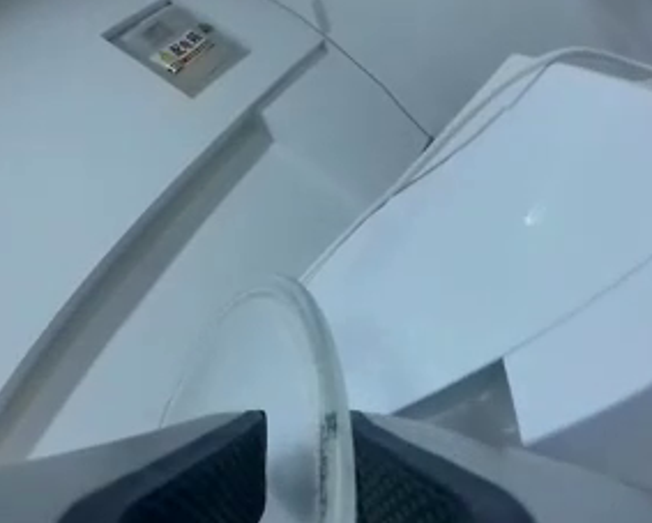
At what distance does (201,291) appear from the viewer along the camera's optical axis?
1242 mm

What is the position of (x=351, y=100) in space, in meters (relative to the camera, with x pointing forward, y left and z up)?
(1.665, -0.135, 0.820)

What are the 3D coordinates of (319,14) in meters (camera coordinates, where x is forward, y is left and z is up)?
(1.598, 0.025, 1.304)

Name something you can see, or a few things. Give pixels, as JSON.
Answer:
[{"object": "microwave", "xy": [607, 243]}]

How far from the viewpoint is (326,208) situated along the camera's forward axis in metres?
1.559

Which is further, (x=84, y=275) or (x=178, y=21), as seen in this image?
(x=178, y=21)

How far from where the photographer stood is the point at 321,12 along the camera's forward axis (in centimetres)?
158.3

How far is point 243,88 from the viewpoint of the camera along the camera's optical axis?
138.4 cm

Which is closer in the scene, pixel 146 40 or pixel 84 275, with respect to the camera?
pixel 84 275

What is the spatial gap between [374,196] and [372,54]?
0.803 metres

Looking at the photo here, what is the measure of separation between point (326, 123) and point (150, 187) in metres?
0.858

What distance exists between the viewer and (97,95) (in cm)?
111.3

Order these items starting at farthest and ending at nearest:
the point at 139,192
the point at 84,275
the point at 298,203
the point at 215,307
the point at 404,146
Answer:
the point at 404,146, the point at 298,203, the point at 215,307, the point at 139,192, the point at 84,275

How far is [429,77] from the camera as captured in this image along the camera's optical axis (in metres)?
1.610

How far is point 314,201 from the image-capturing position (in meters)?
1.544

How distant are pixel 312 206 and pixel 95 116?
965 mm

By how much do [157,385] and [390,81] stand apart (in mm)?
1806

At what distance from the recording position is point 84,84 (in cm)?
109.8
